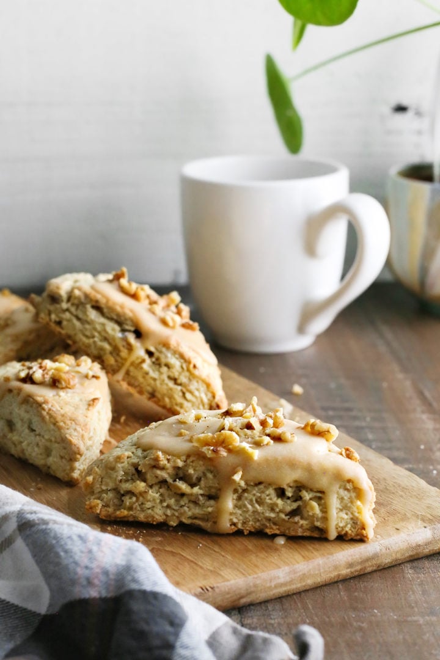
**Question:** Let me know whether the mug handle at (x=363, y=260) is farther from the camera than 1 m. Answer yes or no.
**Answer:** no

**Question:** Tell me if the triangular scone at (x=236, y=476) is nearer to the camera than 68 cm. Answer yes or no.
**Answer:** yes

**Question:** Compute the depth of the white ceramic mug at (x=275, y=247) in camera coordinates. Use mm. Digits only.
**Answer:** 675

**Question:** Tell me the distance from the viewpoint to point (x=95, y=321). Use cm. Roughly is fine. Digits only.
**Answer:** 60

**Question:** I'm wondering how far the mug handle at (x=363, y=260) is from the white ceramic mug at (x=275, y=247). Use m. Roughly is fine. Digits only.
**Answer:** 0.05

